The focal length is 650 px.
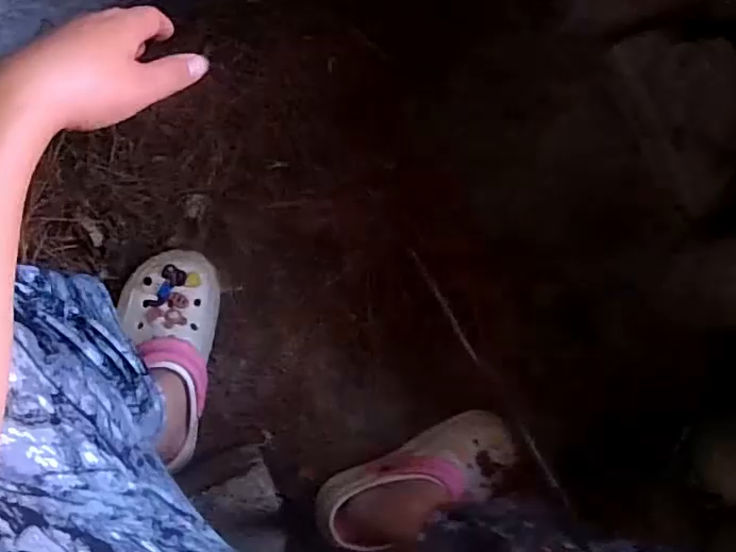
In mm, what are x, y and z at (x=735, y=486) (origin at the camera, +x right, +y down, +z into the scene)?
(535, 278, 782)

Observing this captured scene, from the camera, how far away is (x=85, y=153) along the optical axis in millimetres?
730

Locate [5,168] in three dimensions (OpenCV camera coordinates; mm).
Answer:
(-150, -48, 241)

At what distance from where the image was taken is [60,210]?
29.19 inches

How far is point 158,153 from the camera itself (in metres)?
0.739

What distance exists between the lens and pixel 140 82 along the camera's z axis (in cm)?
30.0

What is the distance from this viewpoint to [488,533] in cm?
60.0

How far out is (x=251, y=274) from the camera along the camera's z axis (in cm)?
78.1

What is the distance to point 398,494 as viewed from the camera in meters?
0.700

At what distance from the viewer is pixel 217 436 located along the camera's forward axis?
760 millimetres

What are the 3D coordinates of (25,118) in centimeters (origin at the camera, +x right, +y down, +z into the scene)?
(-14.4, -7.1, 24.6)

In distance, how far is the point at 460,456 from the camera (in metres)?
0.732
